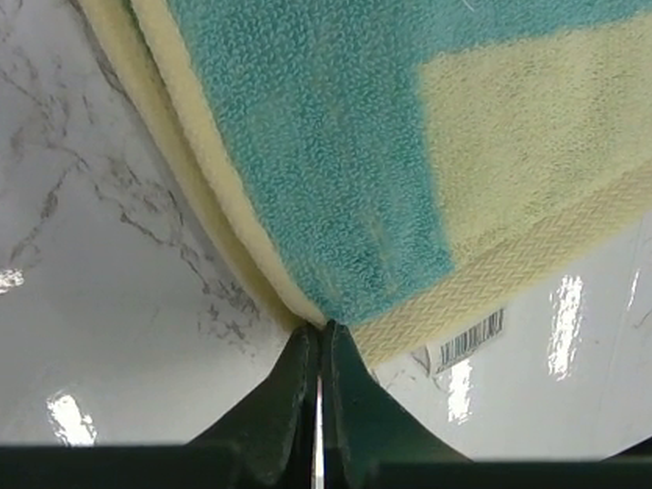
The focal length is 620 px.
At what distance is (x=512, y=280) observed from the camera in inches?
6.69

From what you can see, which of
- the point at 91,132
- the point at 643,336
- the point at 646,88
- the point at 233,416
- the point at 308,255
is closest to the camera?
the point at 233,416

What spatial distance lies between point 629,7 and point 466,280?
76 mm

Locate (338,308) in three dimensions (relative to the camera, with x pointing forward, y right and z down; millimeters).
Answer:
(148, 3, 16)

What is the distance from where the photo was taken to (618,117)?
160 mm

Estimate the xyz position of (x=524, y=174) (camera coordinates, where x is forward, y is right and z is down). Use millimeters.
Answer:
(155, 50, -18)

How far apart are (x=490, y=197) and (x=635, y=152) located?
4.9cm

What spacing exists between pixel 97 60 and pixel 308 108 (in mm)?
40

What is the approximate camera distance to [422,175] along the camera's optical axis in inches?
5.58

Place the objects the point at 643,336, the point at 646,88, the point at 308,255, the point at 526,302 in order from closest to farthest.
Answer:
the point at 308,255, the point at 646,88, the point at 526,302, the point at 643,336

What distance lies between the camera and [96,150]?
11.7 cm

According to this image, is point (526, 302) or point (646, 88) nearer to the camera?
point (646, 88)

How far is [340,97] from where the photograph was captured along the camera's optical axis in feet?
0.408

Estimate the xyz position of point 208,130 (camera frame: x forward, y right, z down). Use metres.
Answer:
(0.117, -0.022, -0.022)

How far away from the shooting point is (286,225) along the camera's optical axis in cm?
13.3

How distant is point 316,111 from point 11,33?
0.056m

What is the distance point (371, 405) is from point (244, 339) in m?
0.063

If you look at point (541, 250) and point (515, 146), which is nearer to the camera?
point (515, 146)

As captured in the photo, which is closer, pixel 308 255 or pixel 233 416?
pixel 233 416

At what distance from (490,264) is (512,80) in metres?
0.049

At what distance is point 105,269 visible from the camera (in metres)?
0.129

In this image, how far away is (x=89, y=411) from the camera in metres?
0.144

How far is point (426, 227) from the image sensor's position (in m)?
0.149
